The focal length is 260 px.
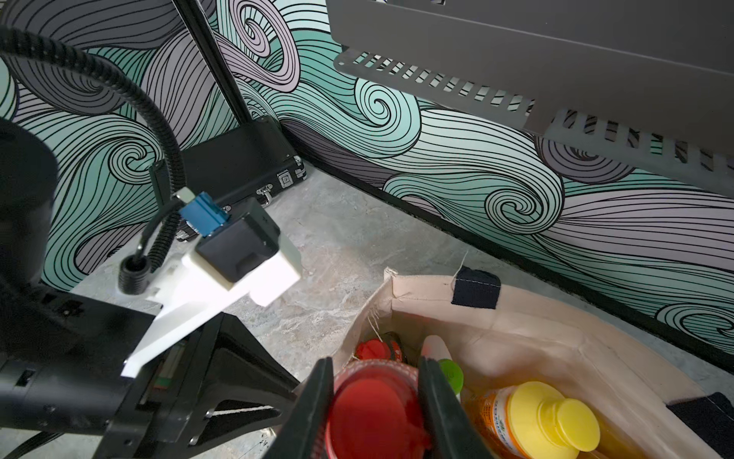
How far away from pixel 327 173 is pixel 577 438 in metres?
0.61

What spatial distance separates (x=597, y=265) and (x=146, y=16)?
92.9 cm

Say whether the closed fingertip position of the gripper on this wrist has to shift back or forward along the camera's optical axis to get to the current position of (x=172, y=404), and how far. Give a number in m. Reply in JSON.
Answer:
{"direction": "forward", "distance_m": 0.031}

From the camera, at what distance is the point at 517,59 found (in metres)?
0.17

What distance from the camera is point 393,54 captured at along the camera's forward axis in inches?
8.45

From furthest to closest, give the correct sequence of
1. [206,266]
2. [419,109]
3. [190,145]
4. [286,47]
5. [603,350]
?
[190,145] > [286,47] > [419,109] > [603,350] > [206,266]

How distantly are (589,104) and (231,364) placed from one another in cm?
27.3

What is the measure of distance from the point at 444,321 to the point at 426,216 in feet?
1.08

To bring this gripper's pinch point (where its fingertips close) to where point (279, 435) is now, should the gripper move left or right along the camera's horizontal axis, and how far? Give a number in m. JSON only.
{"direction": "left", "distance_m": 0.024}

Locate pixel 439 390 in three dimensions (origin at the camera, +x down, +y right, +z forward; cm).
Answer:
(4.6, 2.0, 7.8)

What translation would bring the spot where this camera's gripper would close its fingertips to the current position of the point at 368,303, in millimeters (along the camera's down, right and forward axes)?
(16, -5, 148)

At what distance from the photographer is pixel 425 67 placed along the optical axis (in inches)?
8.15

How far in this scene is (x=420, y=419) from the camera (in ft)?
0.26

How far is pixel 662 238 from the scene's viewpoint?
355 mm

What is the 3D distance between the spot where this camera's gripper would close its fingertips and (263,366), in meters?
0.12

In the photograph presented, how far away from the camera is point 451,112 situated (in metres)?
0.41

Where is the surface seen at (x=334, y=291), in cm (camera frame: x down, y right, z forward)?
(11.2, -7.2, 48.0)

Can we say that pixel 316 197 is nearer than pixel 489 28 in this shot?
No

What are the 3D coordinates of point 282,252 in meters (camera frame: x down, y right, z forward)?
(0.012, -0.049, 0.137)

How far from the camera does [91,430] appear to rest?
0.405ft

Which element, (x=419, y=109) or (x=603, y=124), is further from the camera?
(x=419, y=109)

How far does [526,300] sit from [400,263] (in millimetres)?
295

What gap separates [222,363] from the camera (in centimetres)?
15.1

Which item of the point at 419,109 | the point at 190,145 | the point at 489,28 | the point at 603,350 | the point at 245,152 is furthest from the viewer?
the point at 190,145

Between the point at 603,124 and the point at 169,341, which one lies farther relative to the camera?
the point at 603,124

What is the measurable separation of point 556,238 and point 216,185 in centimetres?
66.8

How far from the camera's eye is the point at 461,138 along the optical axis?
0.43 metres
